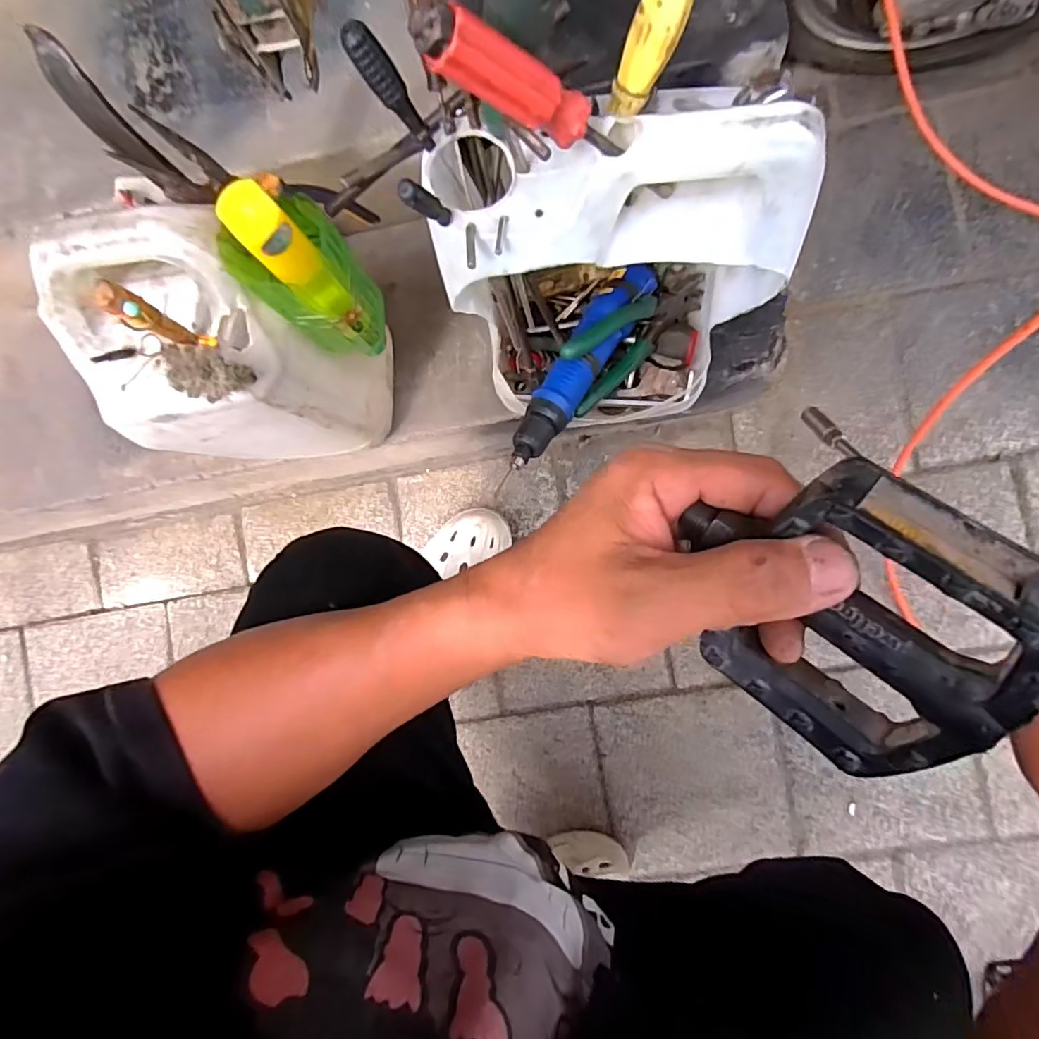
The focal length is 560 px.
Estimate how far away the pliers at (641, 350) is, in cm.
57.4
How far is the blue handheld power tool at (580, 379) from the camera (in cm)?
54.2
